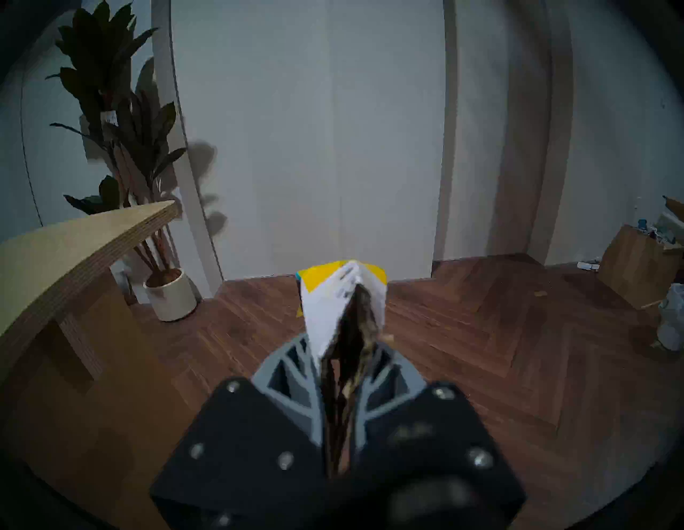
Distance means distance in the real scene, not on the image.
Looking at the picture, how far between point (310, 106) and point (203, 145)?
0.596 meters

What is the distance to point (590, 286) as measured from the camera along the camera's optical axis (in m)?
1.287

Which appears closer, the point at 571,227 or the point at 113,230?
the point at 113,230

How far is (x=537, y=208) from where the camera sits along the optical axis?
5.110 ft

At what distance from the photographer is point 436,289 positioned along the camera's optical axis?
1.404m

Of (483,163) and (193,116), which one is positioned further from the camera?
(483,163)

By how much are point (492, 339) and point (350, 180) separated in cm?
94.9

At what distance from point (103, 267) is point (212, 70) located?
1.412 metres

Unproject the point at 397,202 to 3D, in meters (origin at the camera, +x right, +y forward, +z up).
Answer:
(0.300, 1.301, 0.315)

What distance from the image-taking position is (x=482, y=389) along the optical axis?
2.758ft

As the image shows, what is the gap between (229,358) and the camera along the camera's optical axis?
1058 millimetres

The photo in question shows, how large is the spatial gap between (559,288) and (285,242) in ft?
5.267

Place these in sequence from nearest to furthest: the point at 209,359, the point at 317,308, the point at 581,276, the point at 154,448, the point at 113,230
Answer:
1. the point at 317,308
2. the point at 113,230
3. the point at 154,448
4. the point at 209,359
5. the point at 581,276

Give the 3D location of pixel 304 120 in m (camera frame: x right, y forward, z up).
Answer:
(-0.173, 1.272, 0.733)

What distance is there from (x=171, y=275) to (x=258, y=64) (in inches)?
45.36

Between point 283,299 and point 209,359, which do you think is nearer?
point 209,359

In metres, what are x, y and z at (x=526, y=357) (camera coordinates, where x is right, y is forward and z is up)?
(0.742, 0.933, -0.363)

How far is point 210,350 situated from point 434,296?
1113mm

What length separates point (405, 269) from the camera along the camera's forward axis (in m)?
1.478

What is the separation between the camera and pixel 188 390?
0.913m

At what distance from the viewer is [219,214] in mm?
1466

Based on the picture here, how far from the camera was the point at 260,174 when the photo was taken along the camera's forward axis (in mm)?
1382

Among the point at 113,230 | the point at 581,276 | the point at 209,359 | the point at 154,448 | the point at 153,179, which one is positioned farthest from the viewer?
the point at 581,276
